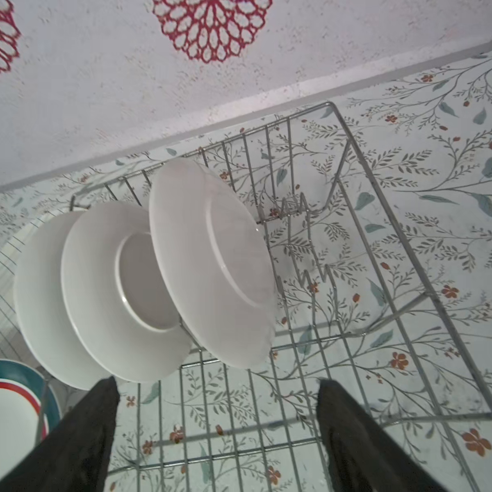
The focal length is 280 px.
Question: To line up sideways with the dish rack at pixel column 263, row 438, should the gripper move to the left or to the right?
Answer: right

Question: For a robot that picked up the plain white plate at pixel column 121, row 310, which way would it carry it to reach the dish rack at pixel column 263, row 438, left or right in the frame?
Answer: right

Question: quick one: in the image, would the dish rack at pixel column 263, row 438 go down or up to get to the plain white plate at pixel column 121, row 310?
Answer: up

